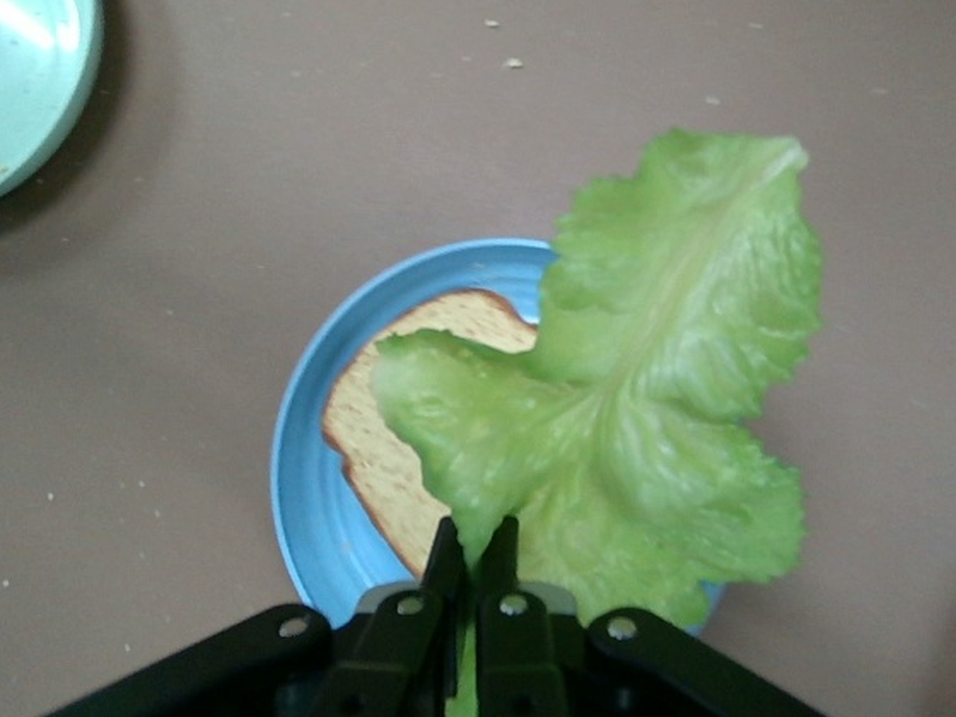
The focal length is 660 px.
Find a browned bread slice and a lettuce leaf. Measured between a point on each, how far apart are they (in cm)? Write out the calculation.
Browned bread slice: pixel (381, 468), depth ≈ 29.0 cm
Lettuce leaf: pixel (606, 436), depth ≈ 14.7 cm
Gap across the image ≈ 9.0 cm
Depth gap = 29.0 − 14.7 = 14.3 cm
Total distance = √(gap across the image² + depth gap²) = √(9.0² + 14.3²) = 16.9 cm
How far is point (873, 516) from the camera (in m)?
0.281
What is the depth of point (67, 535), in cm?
32.4
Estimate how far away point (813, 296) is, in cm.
14.4
